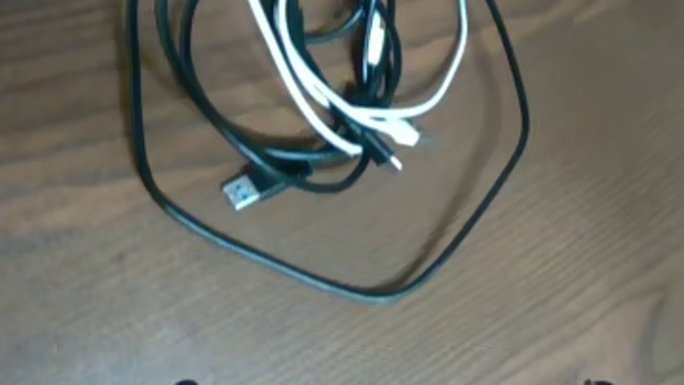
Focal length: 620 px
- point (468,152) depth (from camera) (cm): 33.6
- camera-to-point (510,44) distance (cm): 35.7
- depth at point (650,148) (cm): 39.1
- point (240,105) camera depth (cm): 29.3
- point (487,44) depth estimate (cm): 35.5
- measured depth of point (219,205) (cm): 28.1
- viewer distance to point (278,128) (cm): 29.8
